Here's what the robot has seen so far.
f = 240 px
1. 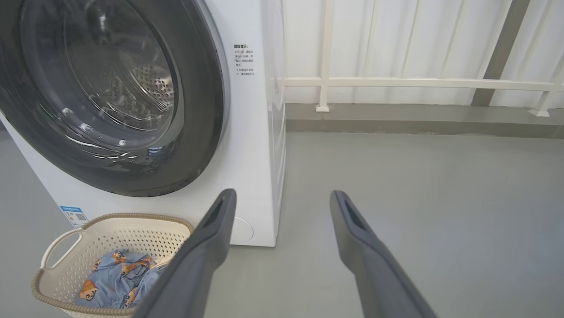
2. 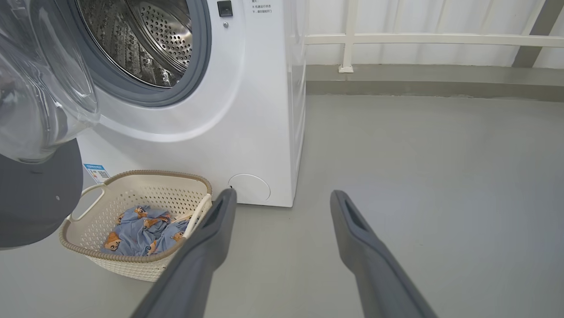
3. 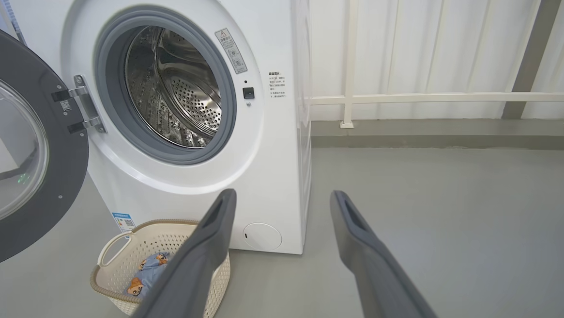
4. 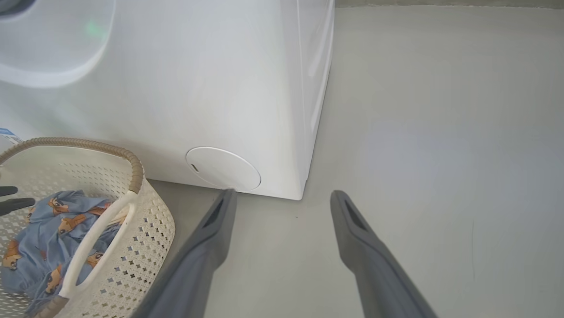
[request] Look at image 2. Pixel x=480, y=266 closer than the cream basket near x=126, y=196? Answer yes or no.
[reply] Yes.
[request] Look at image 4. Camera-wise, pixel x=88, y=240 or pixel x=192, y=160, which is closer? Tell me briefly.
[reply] Pixel x=88, y=240, by the look of it.
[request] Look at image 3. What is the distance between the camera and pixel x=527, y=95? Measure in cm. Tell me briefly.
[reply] 112.2 centimetres or so.
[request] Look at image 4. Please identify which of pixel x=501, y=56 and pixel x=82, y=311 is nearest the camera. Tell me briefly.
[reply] Closer: pixel x=82, y=311
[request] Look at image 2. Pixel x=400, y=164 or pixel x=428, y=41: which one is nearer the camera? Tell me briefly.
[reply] Should be pixel x=400, y=164.
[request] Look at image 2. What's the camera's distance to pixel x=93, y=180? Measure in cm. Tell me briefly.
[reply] Roughly 73.4 centimetres from the viewpoint.
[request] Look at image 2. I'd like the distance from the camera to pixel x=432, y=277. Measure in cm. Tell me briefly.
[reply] Roughly 47.5 centimetres from the viewpoint.
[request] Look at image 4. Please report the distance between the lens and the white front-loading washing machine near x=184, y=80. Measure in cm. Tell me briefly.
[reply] I'd say 20.2 centimetres.
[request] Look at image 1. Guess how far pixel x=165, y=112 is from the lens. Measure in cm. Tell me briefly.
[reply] It's roughly 47.6 centimetres from the lens.
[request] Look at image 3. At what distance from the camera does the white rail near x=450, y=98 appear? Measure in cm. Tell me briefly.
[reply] Around 118.4 centimetres.
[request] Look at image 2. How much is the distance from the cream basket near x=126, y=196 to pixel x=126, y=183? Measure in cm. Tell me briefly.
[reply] Around 3.3 centimetres.
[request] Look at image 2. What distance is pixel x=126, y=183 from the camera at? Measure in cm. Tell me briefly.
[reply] 58.1 centimetres, roughly.
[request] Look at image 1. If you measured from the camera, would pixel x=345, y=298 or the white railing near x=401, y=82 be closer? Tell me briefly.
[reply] That's pixel x=345, y=298.
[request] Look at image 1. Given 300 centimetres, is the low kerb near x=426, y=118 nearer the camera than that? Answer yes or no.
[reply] Yes.
